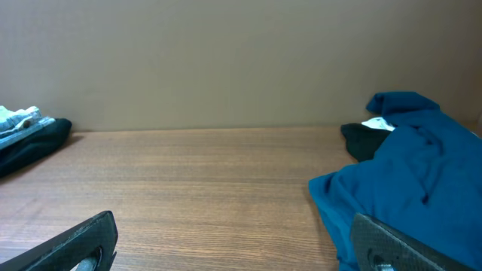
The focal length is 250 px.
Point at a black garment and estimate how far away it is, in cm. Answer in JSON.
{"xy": [27, 150], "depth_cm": 52.9}
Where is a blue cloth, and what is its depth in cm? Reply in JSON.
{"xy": [414, 187], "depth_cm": 34.1}
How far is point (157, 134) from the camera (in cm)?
63.5
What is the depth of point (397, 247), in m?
0.070
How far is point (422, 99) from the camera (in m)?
0.543
